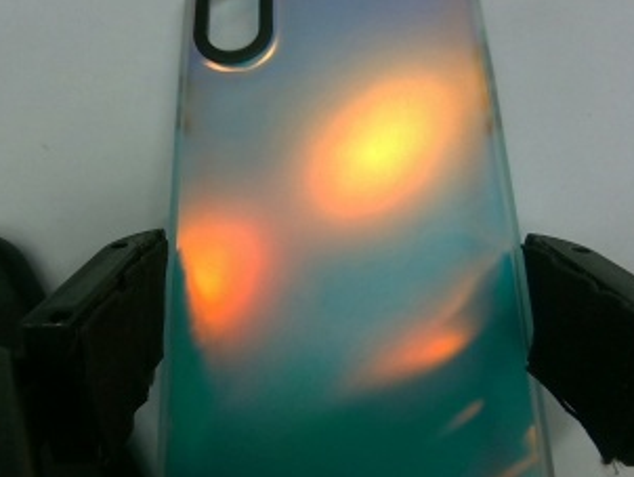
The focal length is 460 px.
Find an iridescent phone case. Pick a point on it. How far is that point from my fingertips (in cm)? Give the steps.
Where the fingertips would meet: at (339, 274), depth ≈ 11.4 cm
Iridescent phone case: at (347, 389), depth ≈ 8.8 cm
Forward = object depth − fingertip depth = 8.8 − 11.4 = -2.6 cm
Right of the fingertips ≈ 0.0 cm
Down from the fingertips ≈ 2.1 cm
Distance = √(forward² + right² + down²) = √((-2.6)² + 0.0² + 2.1²) = 3.3 cm
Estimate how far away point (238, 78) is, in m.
0.10
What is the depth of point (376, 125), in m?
0.10
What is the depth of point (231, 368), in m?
0.09
